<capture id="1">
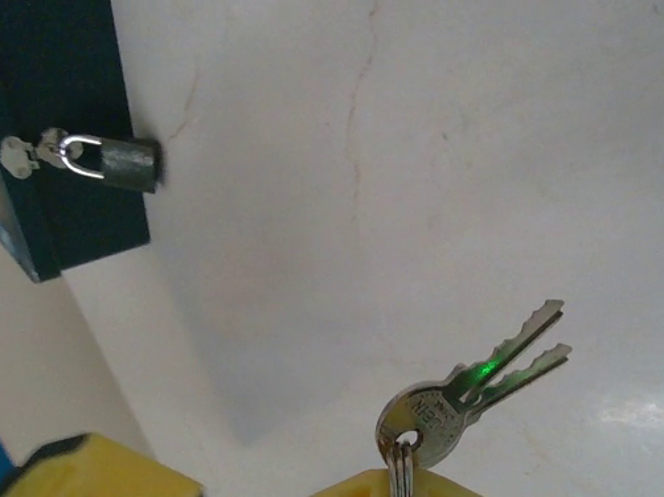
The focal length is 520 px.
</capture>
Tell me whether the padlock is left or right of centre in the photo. left
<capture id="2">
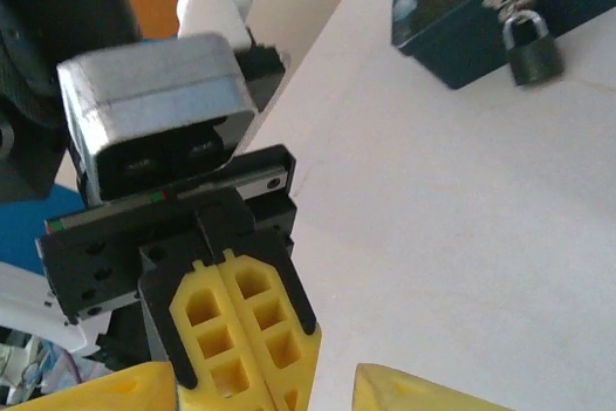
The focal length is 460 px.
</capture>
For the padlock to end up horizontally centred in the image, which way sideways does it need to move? left
